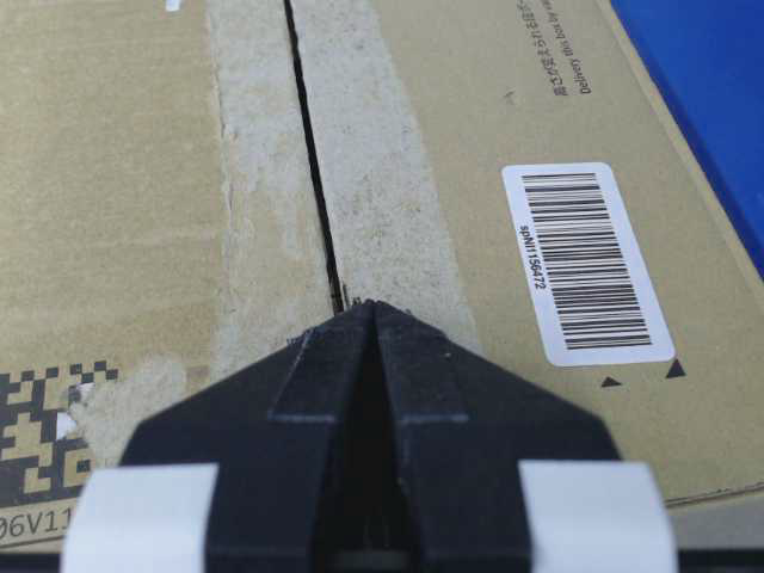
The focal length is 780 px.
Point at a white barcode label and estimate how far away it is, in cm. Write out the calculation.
Pixel: (585, 264)
Endpoints: (563, 163), (612, 363)
Span in the image = √((612 - 563)² + (363 - 163)²) = 206 px
Physical span ≈ 4.9 cm
Distance = focal length × physical span / span in the image = 780 × 4.9 / 206 = 18.6 cm
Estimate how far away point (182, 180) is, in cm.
18.1
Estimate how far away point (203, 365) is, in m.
0.170
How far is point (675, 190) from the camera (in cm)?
18.1
